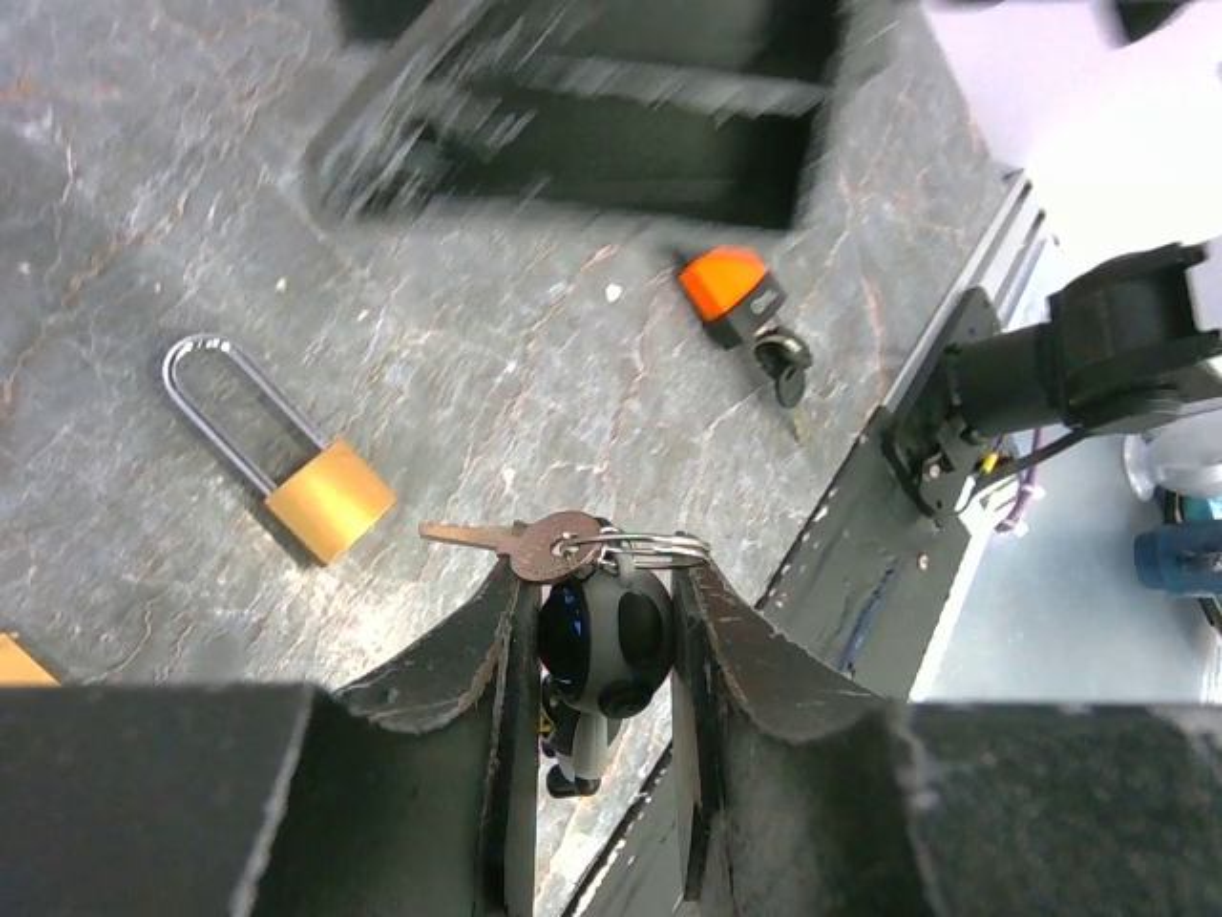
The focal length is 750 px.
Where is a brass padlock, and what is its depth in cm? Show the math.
Pixel: (333, 497)
Edge pixels: (175, 344), (364, 533)
Apparent span = √((364 − 175)² + (533 − 344)²) = 267 px
Real span ≈ 7.4 cm
Depth = focal length × real span ÷ apparent span = 750 × 7.4 ÷ 267 = 20.8 cm
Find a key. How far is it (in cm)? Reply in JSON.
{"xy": [531, 545], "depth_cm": 12.9}
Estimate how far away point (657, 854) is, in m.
0.281
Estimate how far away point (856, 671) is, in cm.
37.6
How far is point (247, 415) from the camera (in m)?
0.217
